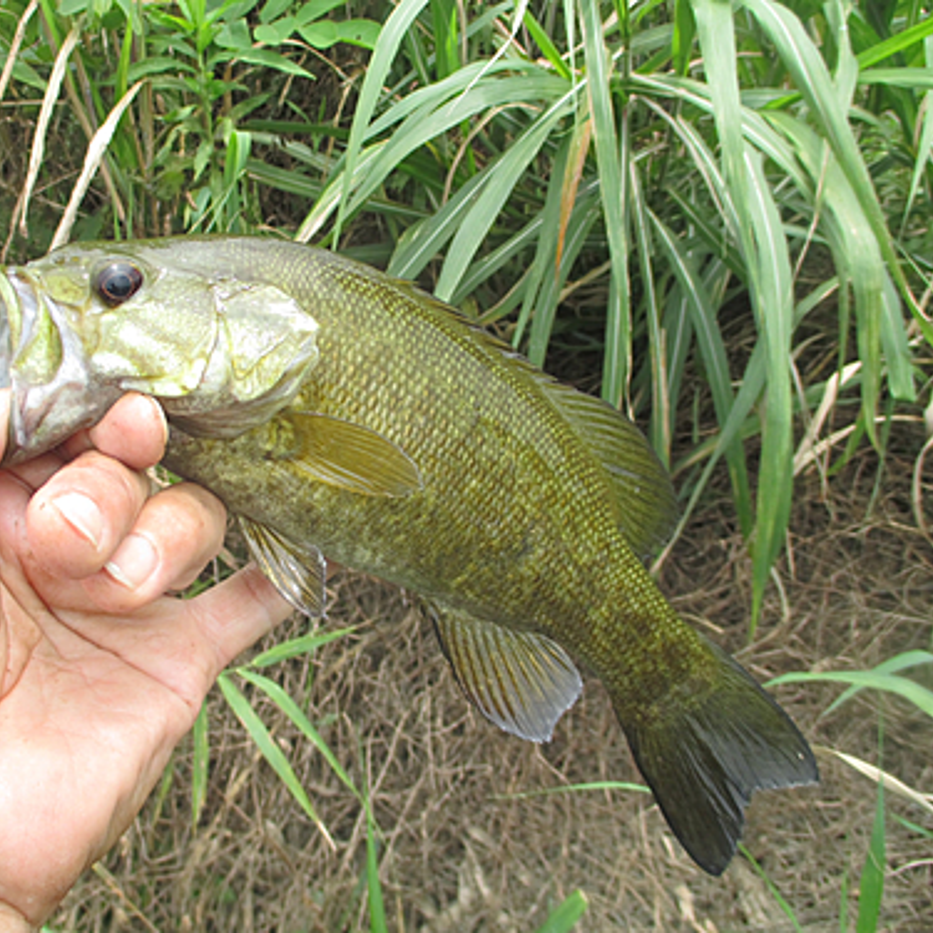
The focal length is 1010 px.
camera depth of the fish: 24.9 cm
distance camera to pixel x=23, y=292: 22.6 cm
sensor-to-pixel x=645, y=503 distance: 28.9 cm
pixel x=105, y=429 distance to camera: 23.1 cm
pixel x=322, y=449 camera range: 24.7 cm
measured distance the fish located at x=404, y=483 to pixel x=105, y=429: 7.3 cm
